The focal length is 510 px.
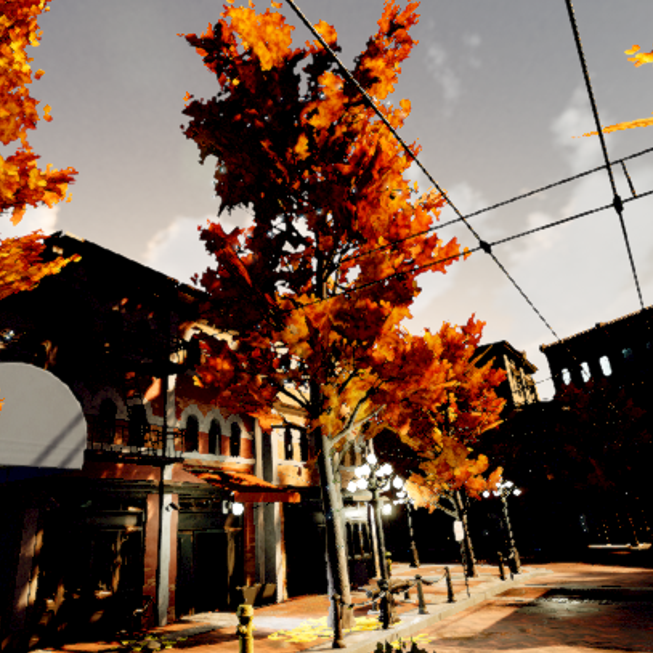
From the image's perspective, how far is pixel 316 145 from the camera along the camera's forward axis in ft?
49.7

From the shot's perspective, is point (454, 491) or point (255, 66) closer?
point (255, 66)

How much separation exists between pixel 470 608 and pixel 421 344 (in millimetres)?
7814

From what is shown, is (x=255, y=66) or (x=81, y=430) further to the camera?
(x=255, y=66)

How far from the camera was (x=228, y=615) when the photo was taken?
1370 centimetres

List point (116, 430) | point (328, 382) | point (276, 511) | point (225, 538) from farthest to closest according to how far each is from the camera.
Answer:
point (276, 511)
point (225, 538)
point (116, 430)
point (328, 382)

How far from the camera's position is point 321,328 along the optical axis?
1013 cm

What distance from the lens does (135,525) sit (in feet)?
42.9

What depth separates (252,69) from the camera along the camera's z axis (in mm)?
13379

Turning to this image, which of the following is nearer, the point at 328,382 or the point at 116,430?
the point at 328,382

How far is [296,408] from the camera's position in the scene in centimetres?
1918

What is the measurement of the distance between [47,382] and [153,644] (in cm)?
357

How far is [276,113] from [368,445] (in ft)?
49.3

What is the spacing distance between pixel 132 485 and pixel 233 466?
159 inches

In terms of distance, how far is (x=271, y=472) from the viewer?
1718 cm

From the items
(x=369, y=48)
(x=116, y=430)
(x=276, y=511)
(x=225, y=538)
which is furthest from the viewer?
(x=276, y=511)

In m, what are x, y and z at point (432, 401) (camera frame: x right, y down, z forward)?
(2.65, 1.92, 13.57)

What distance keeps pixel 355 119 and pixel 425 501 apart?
1531cm

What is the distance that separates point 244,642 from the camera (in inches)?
324

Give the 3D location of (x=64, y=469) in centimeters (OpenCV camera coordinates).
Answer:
(-368, 200, 694)

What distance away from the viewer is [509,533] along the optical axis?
2168 centimetres

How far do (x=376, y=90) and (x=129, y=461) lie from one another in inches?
499

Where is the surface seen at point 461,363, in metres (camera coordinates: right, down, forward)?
(5.31, 1.46, 21.30)
